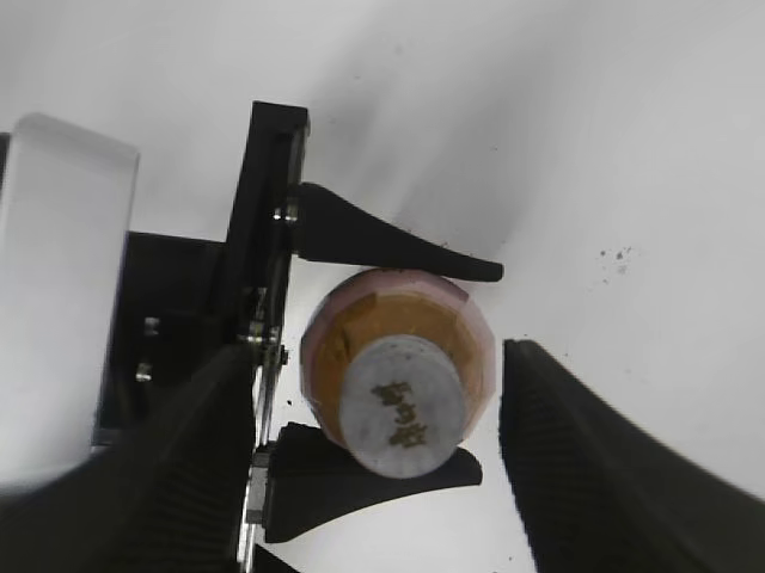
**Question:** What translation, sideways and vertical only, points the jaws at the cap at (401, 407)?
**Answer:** Right: 0.5 centimetres and down: 0.7 centimetres.

